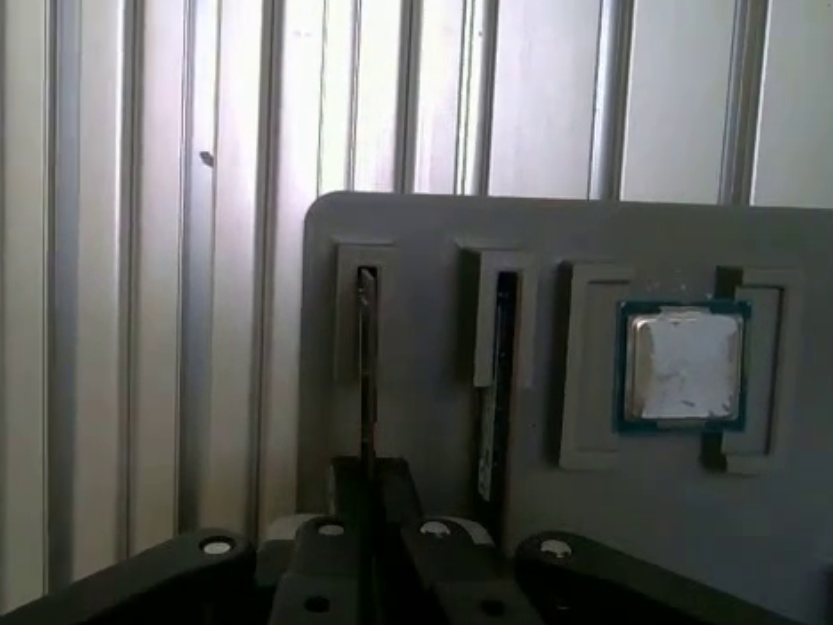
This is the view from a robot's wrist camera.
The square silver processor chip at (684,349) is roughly 3.2 cm across.
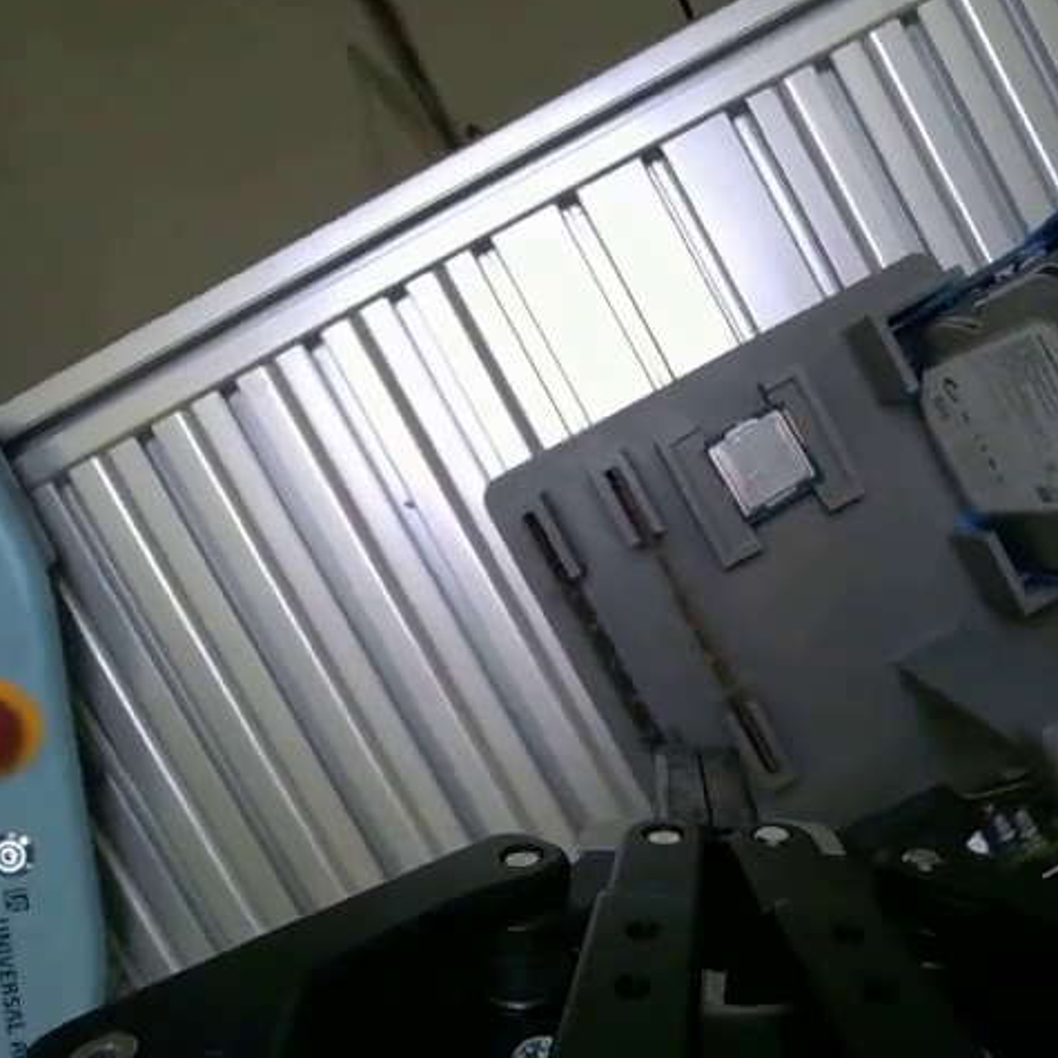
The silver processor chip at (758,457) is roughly 3.4 cm across.
